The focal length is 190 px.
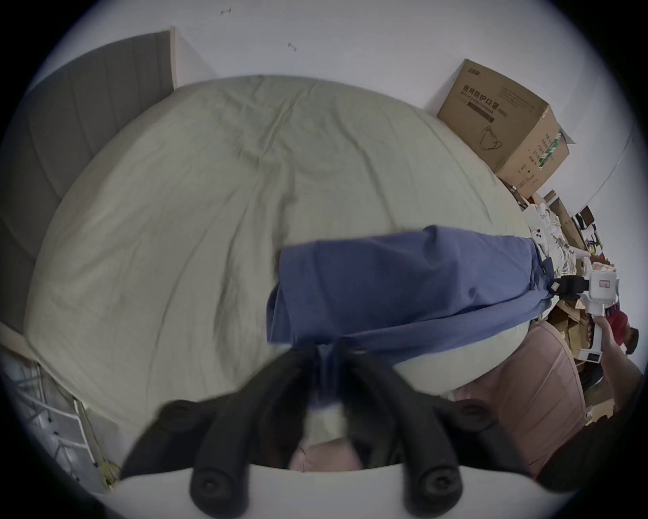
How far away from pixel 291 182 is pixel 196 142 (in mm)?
211

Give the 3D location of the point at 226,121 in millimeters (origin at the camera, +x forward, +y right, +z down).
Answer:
(291, -199, -282)

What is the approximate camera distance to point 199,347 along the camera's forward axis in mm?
127

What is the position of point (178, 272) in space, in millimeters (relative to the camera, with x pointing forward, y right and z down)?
(149, -139, 11)

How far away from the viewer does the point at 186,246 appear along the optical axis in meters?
0.162

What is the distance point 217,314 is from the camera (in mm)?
144

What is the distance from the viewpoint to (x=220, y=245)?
171mm

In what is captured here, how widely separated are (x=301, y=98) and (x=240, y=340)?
23.52 inches

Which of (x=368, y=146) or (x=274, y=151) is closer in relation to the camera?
(x=274, y=151)

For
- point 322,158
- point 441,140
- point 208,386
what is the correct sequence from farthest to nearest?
point 441,140
point 322,158
point 208,386

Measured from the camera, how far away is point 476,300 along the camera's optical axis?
181 millimetres

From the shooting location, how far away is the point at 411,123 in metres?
0.528

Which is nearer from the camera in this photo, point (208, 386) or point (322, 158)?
point (208, 386)

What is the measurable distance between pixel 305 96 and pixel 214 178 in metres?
0.462

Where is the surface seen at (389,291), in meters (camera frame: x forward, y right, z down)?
(0.174, 0.062, 0.029)

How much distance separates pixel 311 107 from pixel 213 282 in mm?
475

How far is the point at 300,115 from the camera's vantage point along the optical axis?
347 millimetres

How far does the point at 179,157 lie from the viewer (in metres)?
0.220

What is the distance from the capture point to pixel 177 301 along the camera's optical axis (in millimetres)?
138

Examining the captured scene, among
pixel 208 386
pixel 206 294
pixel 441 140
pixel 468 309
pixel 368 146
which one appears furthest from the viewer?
pixel 441 140

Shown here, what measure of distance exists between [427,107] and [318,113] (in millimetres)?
997

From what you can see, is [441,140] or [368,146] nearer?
[368,146]
